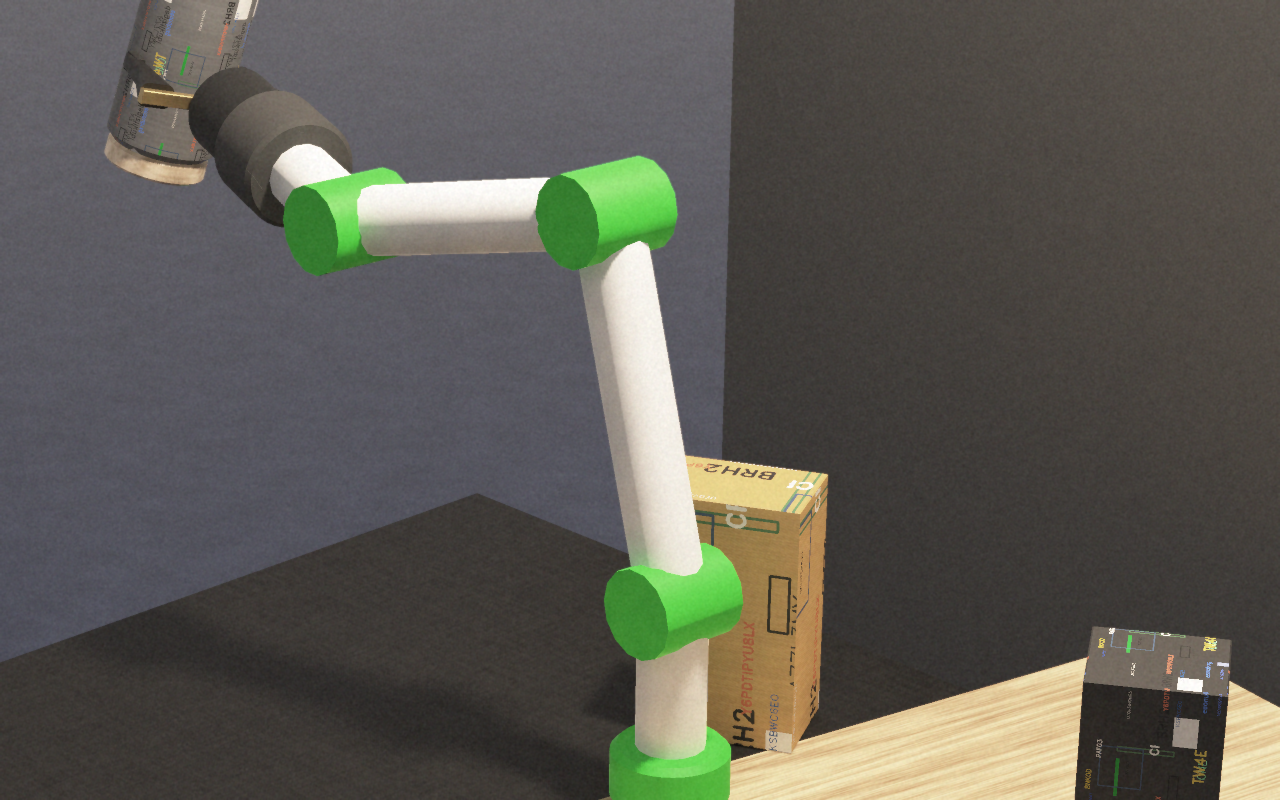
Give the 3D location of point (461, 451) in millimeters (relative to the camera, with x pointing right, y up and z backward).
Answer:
(-235, -68, -4021)

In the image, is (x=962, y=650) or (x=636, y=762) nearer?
(x=636, y=762)

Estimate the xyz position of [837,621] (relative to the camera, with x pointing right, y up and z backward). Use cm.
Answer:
(15.4, -17.3, -237.9)

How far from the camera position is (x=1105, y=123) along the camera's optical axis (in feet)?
6.832

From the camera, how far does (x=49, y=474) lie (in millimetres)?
3921

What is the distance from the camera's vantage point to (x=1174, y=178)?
2.053m

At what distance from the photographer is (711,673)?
1.829 meters

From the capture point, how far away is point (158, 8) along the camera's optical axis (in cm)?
194.5

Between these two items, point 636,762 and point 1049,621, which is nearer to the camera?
point 636,762

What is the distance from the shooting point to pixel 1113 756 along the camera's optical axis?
4.845 feet

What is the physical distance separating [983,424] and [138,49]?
0.676 metres

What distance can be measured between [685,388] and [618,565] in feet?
7.125

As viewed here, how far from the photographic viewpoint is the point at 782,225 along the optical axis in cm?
231.8

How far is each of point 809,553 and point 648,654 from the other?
5.76 inches

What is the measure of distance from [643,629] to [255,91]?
0.434 metres

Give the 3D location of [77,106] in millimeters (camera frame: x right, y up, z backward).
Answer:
(-1036, 540, -5619)

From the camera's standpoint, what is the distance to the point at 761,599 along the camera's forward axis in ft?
5.913

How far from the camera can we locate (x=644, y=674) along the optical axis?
1.735 metres

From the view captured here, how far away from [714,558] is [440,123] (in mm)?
3885

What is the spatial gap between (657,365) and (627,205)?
0.092 meters

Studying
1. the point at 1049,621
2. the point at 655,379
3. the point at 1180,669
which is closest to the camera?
the point at 1180,669

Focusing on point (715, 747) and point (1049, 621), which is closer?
point (715, 747)

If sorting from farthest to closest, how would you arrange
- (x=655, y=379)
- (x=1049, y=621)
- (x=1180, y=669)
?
(x=1049, y=621) > (x=655, y=379) > (x=1180, y=669)
